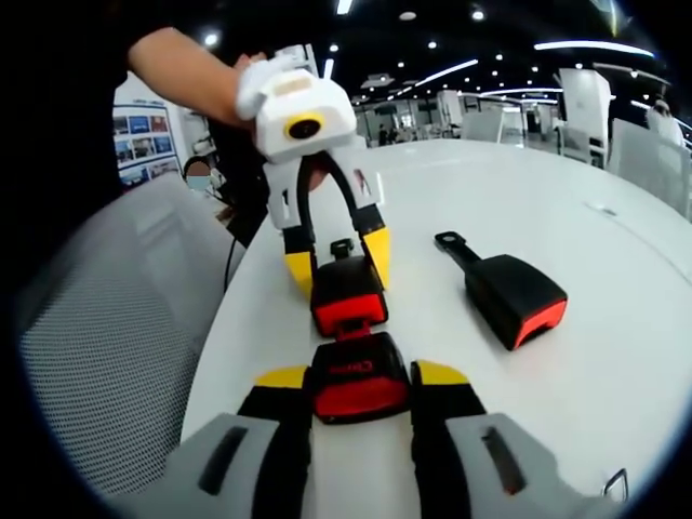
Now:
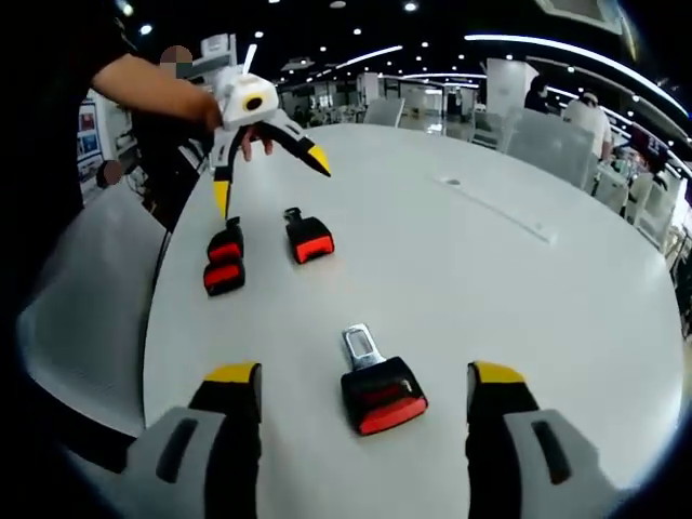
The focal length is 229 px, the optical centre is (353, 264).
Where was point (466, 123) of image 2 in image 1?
[547, 143]
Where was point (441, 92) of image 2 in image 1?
[519, 109]
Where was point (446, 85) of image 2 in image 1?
[523, 102]
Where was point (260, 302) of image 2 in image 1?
hidden
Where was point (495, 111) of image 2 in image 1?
[577, 128]
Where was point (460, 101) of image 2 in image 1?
[538, 118]
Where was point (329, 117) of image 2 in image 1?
[415, 136]
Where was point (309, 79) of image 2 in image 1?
[390, 97]
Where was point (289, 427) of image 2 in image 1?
out of view
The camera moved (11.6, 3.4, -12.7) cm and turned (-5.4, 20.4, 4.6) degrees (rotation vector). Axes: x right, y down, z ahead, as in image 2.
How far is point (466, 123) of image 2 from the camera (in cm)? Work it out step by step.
In image 1: (547, 143)
Lens distortion: too large to triangulate
Estimated depth ~ 449.8 cm
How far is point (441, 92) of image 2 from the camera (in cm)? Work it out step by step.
In image 1: (519, 109)
Lens distortion: too large to triangulate
Estimated depth ~ 458.7 cm
